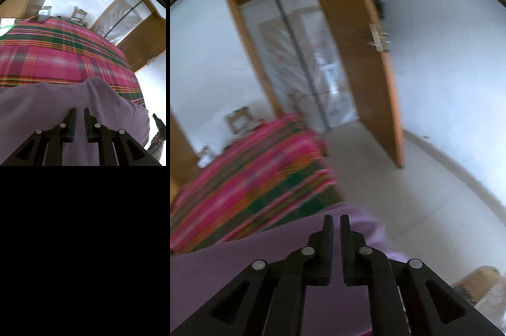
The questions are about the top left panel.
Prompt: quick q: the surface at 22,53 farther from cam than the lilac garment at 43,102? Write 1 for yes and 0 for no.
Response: 1

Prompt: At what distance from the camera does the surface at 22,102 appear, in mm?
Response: The surface at 22,102 sits 87 mm from the camera.

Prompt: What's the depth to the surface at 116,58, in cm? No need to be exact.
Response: From where the picture was taken, the surface at 116,58 is about 42 cm away.

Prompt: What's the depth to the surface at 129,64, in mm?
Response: The surface at 129,64 sits 543 mm from the camera.

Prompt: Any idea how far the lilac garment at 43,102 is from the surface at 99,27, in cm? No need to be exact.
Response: In the real scene, the lilac garment at 43,102 and the surface at 99,27 are separated by 182 cm, point to point.

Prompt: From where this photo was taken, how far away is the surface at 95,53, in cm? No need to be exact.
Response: The surface at 95,53 has a depth from the camera of 29 cm.

